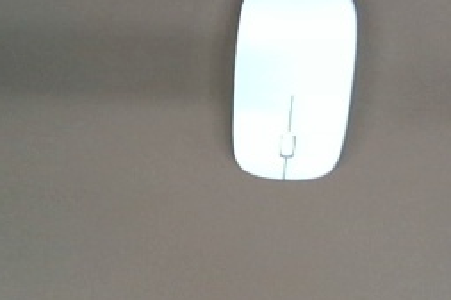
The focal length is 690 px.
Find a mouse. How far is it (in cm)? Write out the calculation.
Position in the image: (296, 33)
Edge pixels: (234, 71), (353, 81)
Size in pixels = sqrt((353 - 234)**2 + (81 - 71)**2) = 119 px
Real size ~ 6.0 cm
Distance = focal length * real size / size in pixels = 690 * 6.0 / 119 = 34.8 cm
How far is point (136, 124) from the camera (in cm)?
36.7
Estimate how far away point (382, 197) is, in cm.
38.9
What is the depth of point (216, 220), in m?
0.39
